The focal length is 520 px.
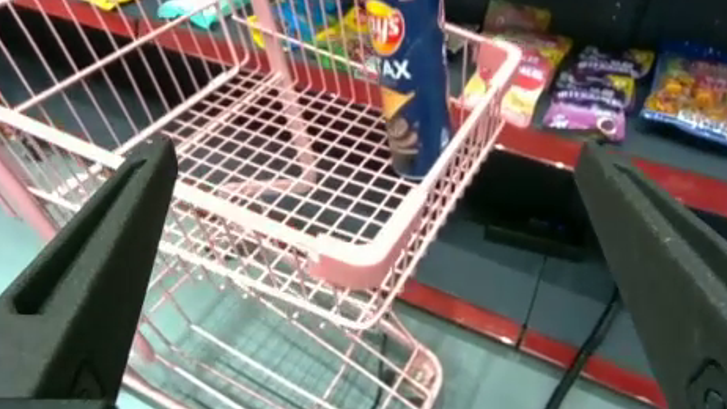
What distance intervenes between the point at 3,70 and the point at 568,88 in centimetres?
161.5

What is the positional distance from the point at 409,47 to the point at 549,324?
722 millimetres

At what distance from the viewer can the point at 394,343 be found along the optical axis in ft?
3.343

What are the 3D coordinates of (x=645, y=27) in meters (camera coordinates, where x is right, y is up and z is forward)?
(0.471, 0.296, 0.856)

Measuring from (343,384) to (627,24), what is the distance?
80.8 centimetres

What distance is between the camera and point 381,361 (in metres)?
0.995

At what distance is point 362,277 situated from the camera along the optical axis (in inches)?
12.17

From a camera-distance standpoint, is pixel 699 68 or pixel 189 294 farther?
pixel 189 294

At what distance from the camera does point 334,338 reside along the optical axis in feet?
3.397

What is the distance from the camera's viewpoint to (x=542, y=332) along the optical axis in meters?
0.966

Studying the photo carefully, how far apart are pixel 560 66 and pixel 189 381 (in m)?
0.872

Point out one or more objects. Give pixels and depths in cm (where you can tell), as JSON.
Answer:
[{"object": "pink wire cart", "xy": [357, 265]}, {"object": "blue chip can", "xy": [406, 63], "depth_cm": 43.4}]

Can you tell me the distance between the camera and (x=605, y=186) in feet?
0.384

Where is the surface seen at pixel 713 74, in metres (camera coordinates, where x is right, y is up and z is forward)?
(0.524, 0.195, 0.775)

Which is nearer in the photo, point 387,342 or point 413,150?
point 413,150

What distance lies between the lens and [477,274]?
1042mm

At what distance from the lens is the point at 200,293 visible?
3.671 ft

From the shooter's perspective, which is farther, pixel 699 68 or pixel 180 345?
pixel 180 345
